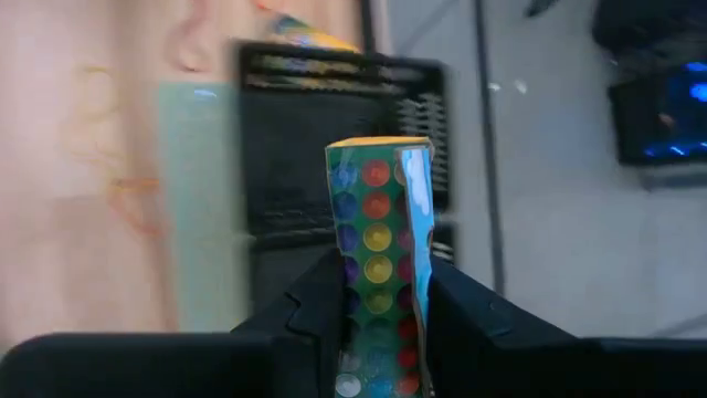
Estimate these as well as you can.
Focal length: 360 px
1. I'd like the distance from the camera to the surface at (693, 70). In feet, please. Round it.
6
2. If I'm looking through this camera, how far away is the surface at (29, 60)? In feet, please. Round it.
1
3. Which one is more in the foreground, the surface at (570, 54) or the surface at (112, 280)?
surface at (112, 280)
